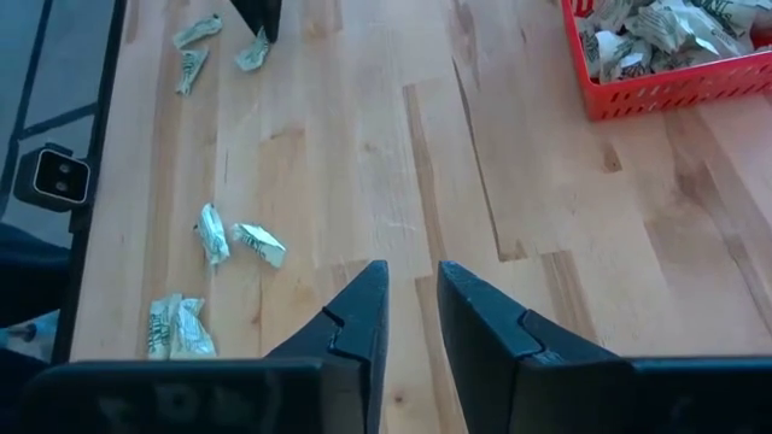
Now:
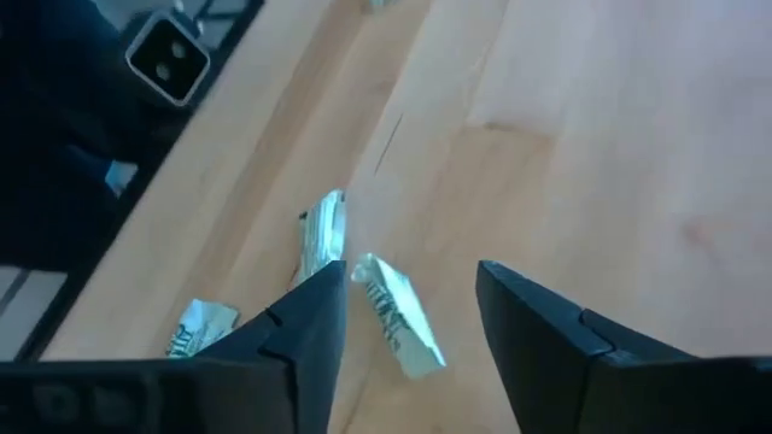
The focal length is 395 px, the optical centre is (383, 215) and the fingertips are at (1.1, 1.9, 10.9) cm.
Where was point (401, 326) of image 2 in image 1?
[262, 245]
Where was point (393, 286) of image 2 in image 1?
[253, 232]
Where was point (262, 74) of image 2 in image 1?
[130, 160]
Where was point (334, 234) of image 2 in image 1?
[216, 225]
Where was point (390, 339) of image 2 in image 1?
[260, 253]
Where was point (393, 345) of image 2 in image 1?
[262, 255]
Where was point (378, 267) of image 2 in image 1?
[243, 227]
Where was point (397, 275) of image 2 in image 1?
[254, 227]
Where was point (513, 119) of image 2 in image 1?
[283, 127]
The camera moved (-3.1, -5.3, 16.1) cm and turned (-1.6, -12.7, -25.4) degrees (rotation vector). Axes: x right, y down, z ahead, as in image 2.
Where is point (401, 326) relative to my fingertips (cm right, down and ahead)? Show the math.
Match in image 1: (262, 245)
Lens distortion: small
Without the rotation = (262, 245) rotated by (1.6, 12.7, 25.4) degrees = (352, 199)
Disparity in y = 199 - 326 = -127 px
Pixels from centre = 199 - 215 = -16 px
Depth = (focal length × move down - pixels from centre × move ahead) / disparity = (395 × (-5.3) - (-16) × 16.1) / (-127) = (-2093.5 - (-257.6)) / (-127) = -1835.9 / (-127) = 14.5 cm
Right of the camera = (x - centre x) × depth / focal length = (401 - 383) × 14.5 / 395 = 0.7 cm
Down from the camera = (y - centre y) × depth / focal length = (326 - 215) × 14.5 / 395 = 4.1 cm
From the fingertips = (right, down, depth) - fingertips = (0.7, 4.1, 14.5) - (1.1, 1.9, 10.9) = (-0.4, 2.2, 3.6) cm
If I closed now, would that point be between the fingertips? no
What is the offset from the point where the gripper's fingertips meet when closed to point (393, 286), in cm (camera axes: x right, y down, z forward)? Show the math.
Match in image 1: (253, 232)
Lens distortion: small
Without the rotation = (253, 232) rotated by (1.6, 12.7, 25.4) degrees = (349, 185)
Disparity in y = 185 - 286 = -101 px
Pixels from centre = 185 - 215 = -30 px
Depth = (focal length × move down - pixels from centre × move ahead) / disparity = (395 × (-5.3) - (-30) × 16.1) / (-101) = (-2093.5 - (-483)) / (-101) = -1610.5 / (-101) = 15.9 cm
Right of the camera = (x - centre x) × depth / focal length = (393 - 383) × 15.9 / 395 = 0.4 cm
Down from the camera = (y - centre y) × depth / focal length = (286 - 215) × 15.9 / 395 = 2.9 cm
From the fingertips = (right, down, depth) - fingertips = (0.4, 2.9, 15.9) - (1.1, 1.9, 10.9) = (-0.7, 1.0, 5.0) cm
If I closed now, would that point be between the fingertips? no
